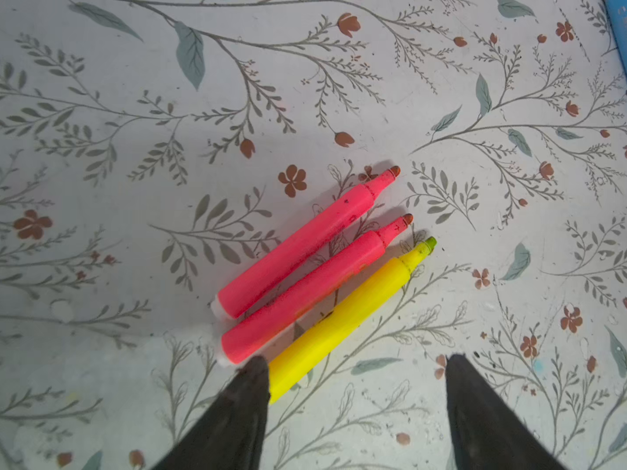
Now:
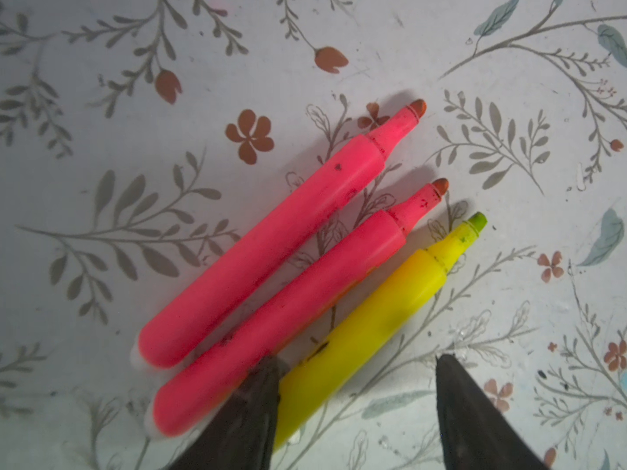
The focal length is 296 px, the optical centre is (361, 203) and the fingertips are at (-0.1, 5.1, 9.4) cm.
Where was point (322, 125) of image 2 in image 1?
[336, 177]
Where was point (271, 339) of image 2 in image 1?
[297, 305]
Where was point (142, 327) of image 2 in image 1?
[217, 293]
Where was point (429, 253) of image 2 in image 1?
[400, 260]
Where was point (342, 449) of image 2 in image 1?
[336, 395]
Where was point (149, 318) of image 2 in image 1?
[220, 289]
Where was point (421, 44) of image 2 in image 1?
[399, 133]
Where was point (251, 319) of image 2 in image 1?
[283, 295]
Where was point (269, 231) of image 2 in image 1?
[302, 237]
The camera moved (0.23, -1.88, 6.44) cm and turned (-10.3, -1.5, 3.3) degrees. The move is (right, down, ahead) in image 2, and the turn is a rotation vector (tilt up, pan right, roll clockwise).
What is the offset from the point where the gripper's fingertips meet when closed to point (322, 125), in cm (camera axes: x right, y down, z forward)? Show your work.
Match in image 1: (336, 177)
Lens distortion: small
Corrected for the turn = (336, 177) rotated by (10.3, 1.5, -3.3) degrees = (340, 123)
Parallax in x = 340 - 322 = 18 px
Pixels from centre = 340 - 361 = -21 px
Depth = (focal length * move right - pixels from centre * move ahead) / parallax = (296 * 0.23 - (-21) * 6.44) / 18 = (68.08 - (-135.24)) / 18 = 203.32 / 18 = 11.3 cm
Right of the camera ≈ -1.5 cm
Down from the camera ≈ -2.8 cm
From the fingertips = (right, down, depth) - fingertips = (-1.5, -2.8, 11.3) - (-0.1, 5.1, 9.4) = (-1.4, -7.9, 1.9) cm
Would the fingertips close on that exact spot? no
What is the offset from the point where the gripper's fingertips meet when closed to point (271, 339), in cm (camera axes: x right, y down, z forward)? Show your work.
Match in image 1: (297, 305)
Lens distortion: small
Corrected for the turn = (297, 305) rotated by (10.3, 1.5, -3.3) degrees = (312, 251)
Parallax in y = 251 - 339 = -88 px
Pixels from centre = 251 - 203 = 48 px
Depth = (focal length * move down - pixels from centre * move ahead) / parallax = (296 * (-1.88) - 48 * 6.44) / (-88) = (-556.48 - 309.12) / (-88) = -865.6 / (-88) = 9.8 cm
Right of the camera ≈ -2.9 cm
Down from the camera ≈ 4.2 cm
From the fingertips = (right, down, depth) - fingertips = (-2.9, 4.2, 9.8) - (-0.1, 5.1, 9.4) = (-2.8, -0.9, 0.4) cm
Would the fingertips close on that exact spot? maybe
